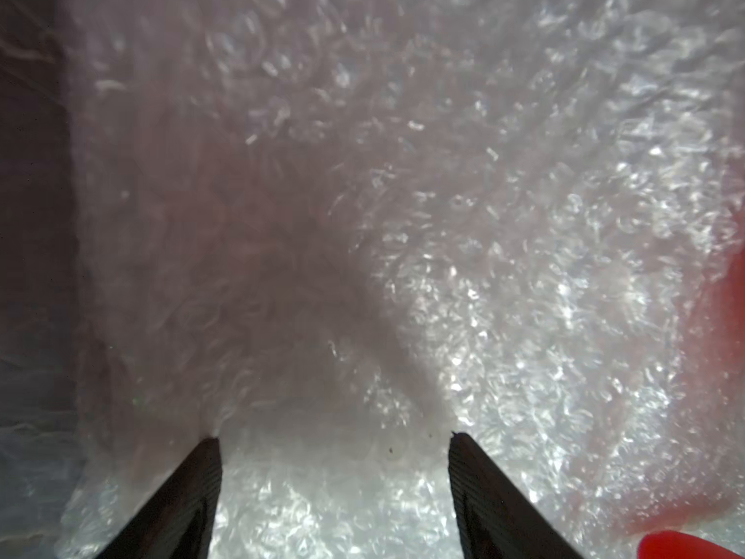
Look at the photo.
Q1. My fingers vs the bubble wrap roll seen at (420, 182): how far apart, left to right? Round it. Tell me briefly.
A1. Estimate: 0.02 metres to the right.

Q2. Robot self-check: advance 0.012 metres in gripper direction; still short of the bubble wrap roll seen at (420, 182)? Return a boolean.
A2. True

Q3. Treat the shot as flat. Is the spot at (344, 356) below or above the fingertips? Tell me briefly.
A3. In the shot, the spot at (344, 356) is above the fingertips.

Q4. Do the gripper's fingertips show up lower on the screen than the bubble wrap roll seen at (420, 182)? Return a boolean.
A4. True.

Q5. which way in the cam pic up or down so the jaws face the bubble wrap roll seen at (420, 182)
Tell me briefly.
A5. Go up.

